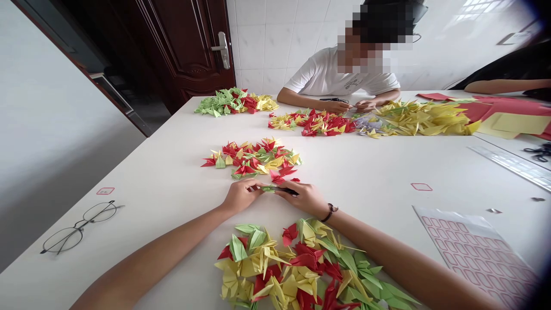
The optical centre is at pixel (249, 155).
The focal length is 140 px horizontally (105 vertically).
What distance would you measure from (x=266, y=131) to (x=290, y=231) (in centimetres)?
45.8

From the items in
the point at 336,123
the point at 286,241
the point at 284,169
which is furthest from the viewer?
the point at 336,123

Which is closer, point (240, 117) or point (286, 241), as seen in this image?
point (286, 241)

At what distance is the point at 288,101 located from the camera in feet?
2.495

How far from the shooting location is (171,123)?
0.666 metres

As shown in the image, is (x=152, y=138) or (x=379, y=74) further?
(x=379, y=74)

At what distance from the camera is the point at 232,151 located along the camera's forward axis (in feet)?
1.438

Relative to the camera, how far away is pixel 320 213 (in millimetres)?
259

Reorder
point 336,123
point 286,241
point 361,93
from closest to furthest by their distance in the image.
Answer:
point 286,241 < point 336,123 < point 361,93

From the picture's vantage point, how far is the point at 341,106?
610 mm

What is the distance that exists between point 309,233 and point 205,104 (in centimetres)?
88.3

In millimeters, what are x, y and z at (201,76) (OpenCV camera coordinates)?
(-532, -1156, 1494)

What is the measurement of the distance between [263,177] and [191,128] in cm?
46.3

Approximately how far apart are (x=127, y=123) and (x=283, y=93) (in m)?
1.217

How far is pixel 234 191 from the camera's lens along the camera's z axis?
292 millimetres

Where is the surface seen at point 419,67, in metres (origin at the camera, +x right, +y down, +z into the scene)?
(1.985, -1.368, 1.586)

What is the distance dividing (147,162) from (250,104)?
22.35 inches

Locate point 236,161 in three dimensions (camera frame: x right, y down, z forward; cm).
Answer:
(-3.8, 2.2, 39.7)

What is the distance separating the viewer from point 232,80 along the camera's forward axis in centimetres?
156.1

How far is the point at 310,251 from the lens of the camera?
21.7cm

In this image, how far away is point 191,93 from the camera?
1716 millimetres

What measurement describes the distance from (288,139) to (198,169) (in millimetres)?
348

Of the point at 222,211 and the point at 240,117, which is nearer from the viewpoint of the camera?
the point at 222,211
